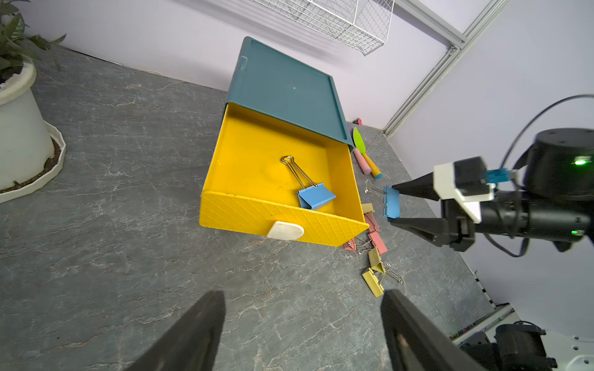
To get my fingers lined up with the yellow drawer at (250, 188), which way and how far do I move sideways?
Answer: 6.1 cm left
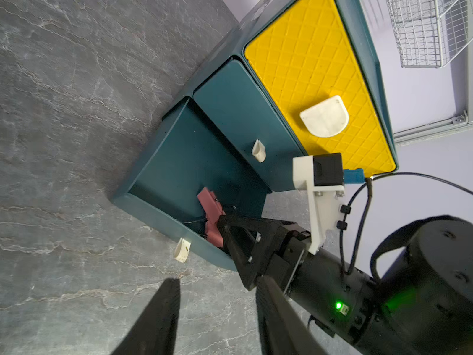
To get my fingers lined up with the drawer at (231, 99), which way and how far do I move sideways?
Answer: 1.7 cm right
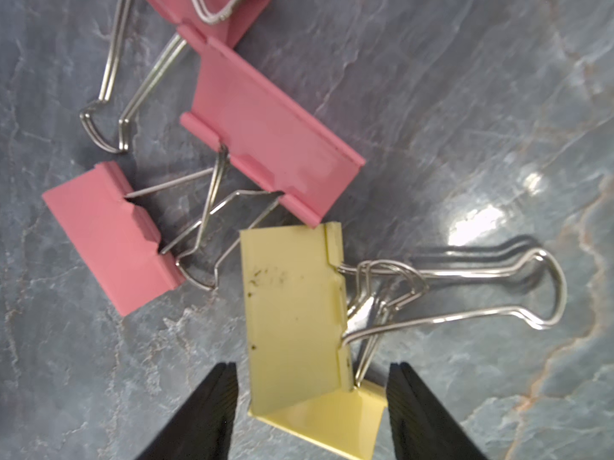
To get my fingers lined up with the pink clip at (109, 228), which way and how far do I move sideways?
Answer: 7.5 cm left
